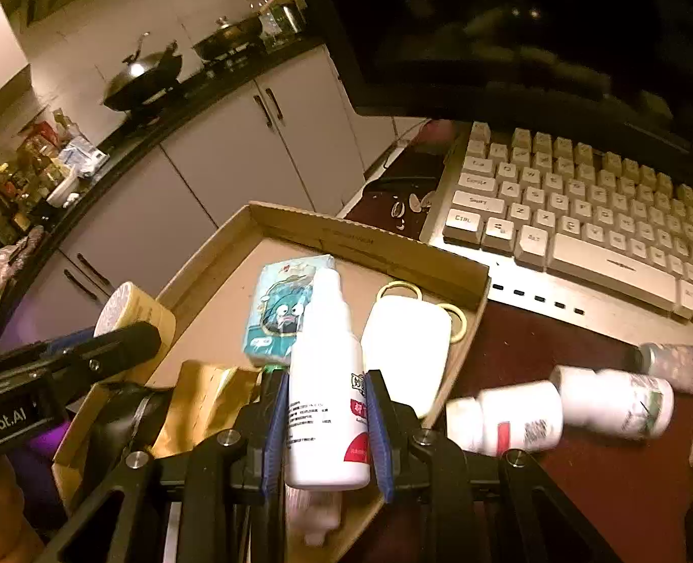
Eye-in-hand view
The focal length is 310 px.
From the camera, how far is the spot at (62,269)?
0.531 meters
Could you estimate how far the spot at (347,112) is from the camera?
1.222 meters
How far away does the spot at (218,104) sit from the point where this was shot?
0.756 meters
Estimate, in the real 3D scene, the distance from the spot at (467,378) to the spot at (225,146).
0.924 meters
Compute the depth of the spot at (313,216) in camera coordinates.
0.215 meters
